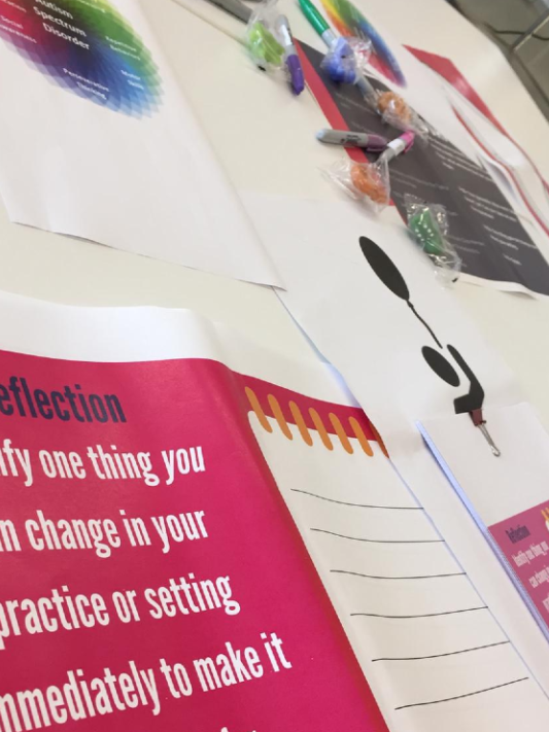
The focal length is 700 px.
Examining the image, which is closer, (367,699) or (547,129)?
(367,699)

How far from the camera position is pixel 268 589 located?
311 millimetres

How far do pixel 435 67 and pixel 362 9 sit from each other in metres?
0.15

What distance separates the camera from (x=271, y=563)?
321 millimetres

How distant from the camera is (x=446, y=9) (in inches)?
49.5

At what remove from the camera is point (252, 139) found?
61 centimetres

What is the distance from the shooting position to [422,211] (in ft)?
2.28

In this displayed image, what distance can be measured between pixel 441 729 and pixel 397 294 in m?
0.35

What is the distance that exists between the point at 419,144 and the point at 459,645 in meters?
0.61

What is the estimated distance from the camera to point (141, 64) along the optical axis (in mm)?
564

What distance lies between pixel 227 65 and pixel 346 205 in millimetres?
171

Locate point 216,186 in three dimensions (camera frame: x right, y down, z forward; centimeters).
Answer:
(-4, -13, 52)

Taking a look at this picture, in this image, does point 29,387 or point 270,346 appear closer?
point 29,387

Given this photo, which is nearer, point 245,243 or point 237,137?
point 245,243

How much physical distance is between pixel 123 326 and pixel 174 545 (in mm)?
126

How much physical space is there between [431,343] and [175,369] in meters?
0.28

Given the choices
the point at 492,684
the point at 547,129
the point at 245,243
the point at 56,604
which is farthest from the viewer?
the point at 547,129

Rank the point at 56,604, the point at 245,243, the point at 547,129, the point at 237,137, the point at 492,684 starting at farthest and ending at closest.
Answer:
the point at 547,129
the point at 237,137
the point at 245,243
the point at 492,684
the point at 56,604

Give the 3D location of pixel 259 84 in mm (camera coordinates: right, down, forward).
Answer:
(-15, -259, 671)

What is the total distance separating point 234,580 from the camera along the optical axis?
30 cm

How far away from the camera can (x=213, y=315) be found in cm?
43

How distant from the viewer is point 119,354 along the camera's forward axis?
352 mm

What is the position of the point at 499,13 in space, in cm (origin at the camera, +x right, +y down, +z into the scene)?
(65, -101, 215)
